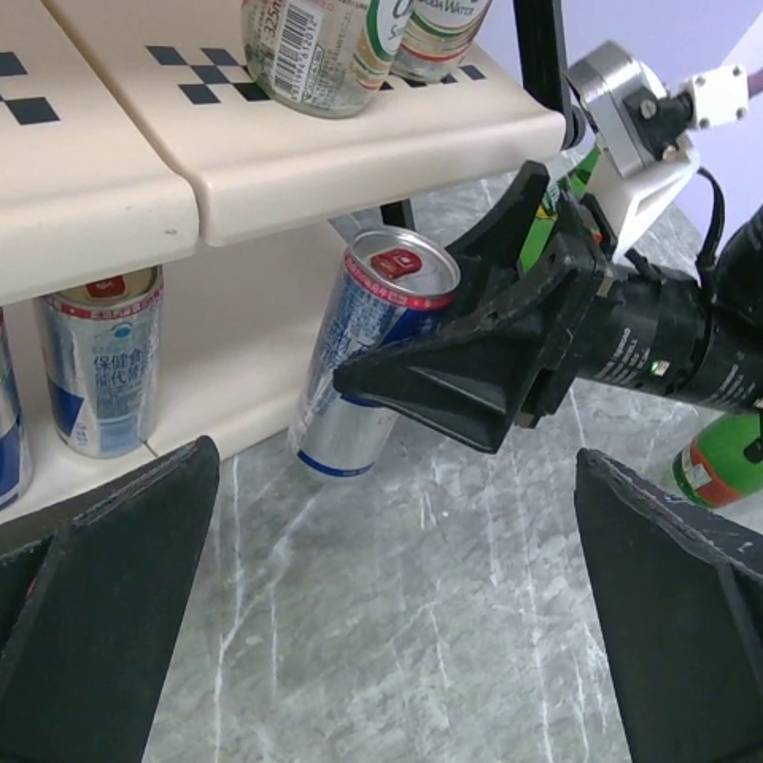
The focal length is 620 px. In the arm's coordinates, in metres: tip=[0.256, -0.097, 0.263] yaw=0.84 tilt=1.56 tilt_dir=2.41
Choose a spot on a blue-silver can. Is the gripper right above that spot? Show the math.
Blue-silver can: at (398, 278)
Where the gripper would land: (230, 691)
Error right in the picture: about 0.014 m
Error up in the picture: about 0.121 m
Picture right, in the arm's axes = (cos(yaw), sin(yaw)) = (cos(0.84), sin(0.84)) = (0.667, 0.745)
Picture up, in the arm's axes = (-sin(yaw), cos(yaw)) = (-0.745, 0.667)
Move = error right * picture right + error up * picture up = 0.014 * (0.667, 0.745) + 0.121 * (-0.745, 0.667) = (-0.081, 0.091) m
Goal = tip + move = (0.256, -0.097) + (-0.081, 0.091) = (0.175, -0.006) m
Distance to move = sqrt((-0.081)^2 + 0.091^2) = 0.122 m
Lined up (within 0.02 m)? 0.122 >= 0.02, so no
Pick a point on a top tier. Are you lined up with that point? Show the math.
Top tier: at (271, 167)
Where the gripper would land: (230, 691)
Error right in the picture: about -0.048 m (measured parallel to the ground, though from here the point appears right of the landing spot)
Error up in the picture: about 0.127 m
Picture right, in the arm's axes = (cos(yaw), sin(yaw)) = (cos(0.84), sin(0.84)) = (0.667, 0.745)
Picture up, in the arm's axes = (-sin(yaw), cos(yaw)) = (-0.745, 0.667)
Move = error right * picture right + error up * picture up = -0.048 * (0.667, 0.745) + 0.127 * (-0.745, 0.667) = (-0.127, 0.049) m
Goal = tip + move = (0.256, -0.097) + (-0.127, 0.049) = (0.129, -0.048) m
Distance to move = sqrt((-0.127)^2 + 0.049^2) = 0.136 m
Lined up (within 0.02 m)? 0.136 >= 0.02, so no
